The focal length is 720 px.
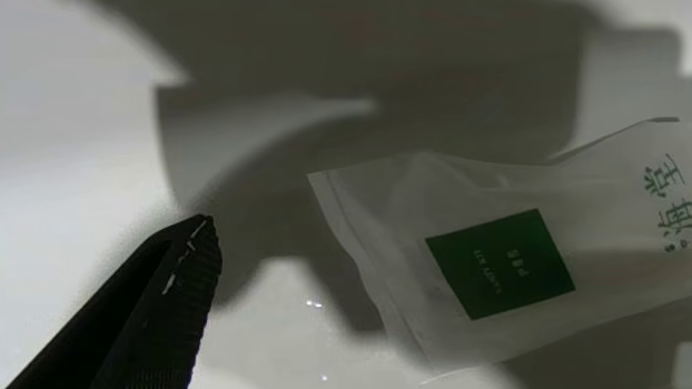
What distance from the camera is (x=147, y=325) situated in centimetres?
9.4

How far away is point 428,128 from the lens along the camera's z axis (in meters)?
0.18

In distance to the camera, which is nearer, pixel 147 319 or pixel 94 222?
pixel 147 319

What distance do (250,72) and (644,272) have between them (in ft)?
0.34

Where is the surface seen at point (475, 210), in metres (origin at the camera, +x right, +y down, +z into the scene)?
(0.030, 0.003, 0.163)

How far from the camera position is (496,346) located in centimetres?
18.5

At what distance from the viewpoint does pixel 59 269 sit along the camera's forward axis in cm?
19.2

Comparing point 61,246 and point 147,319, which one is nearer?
point 147,319

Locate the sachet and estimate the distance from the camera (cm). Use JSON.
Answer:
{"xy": [527, 251], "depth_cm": 16.6}

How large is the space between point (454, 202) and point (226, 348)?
0.08m

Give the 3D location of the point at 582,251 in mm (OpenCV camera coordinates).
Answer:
(56, 13, 164)

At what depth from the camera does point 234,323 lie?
19.5cm

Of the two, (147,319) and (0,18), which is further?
(0,18)

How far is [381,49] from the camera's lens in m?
0.17

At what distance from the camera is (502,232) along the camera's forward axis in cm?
16.4

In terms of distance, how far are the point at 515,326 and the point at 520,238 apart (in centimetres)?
2.8

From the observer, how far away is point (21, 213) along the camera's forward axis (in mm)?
188
